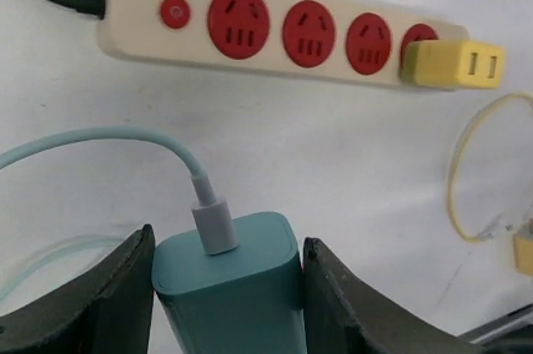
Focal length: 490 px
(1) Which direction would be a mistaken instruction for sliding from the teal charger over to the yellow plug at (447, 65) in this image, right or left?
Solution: Left.
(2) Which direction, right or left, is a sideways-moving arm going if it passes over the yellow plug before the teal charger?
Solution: Left.
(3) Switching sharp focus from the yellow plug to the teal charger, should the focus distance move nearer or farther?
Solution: Nearer.
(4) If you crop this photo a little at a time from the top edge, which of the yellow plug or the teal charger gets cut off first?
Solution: The yellow plug.
